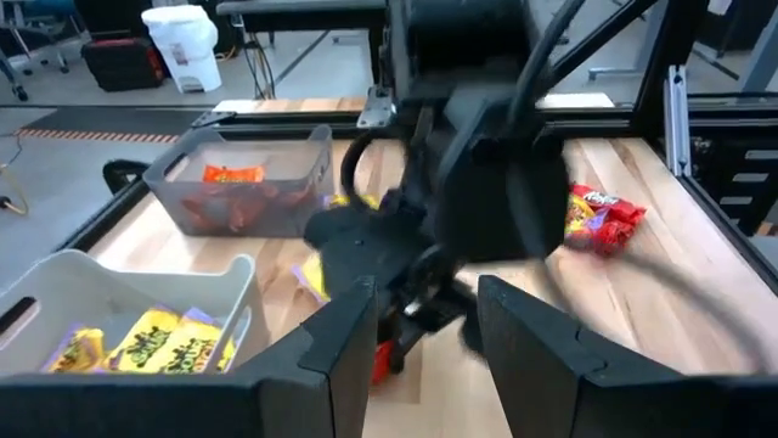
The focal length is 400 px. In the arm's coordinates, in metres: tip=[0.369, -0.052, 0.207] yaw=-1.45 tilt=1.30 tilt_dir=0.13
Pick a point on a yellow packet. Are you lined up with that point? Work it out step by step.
Yellow packet: pixel (147, 338)
Spot straight below the gripper: below the image
Gap right in the image ≈ -0.219 m
Gap up in the image ≈ 0.129 m
Image right, in the arm's axes = (cos(yaw), sin(yaw)) = (cos(-1.45), sin(-1.45)) = (0.121, -0.993)
Image up, in the arm's axes = (-sin(yaw), cos(yaw)) = (0.993, 0.121)
Move = gap right × image right + gap up × image up = -0.219 × (0.121, -0.993) + 0.129 × (0.993, 0.121) = (0.102, 0.233) m
New position = tip + move = (0.369, -0.052) + (0.102, 0.233) = (0.471, 0.181) m
Distance to move = √(0.102² + 0.233²) = 0.254 m
Lined up (within 0.02 m)? 0.254 ≥ 0.02, so no
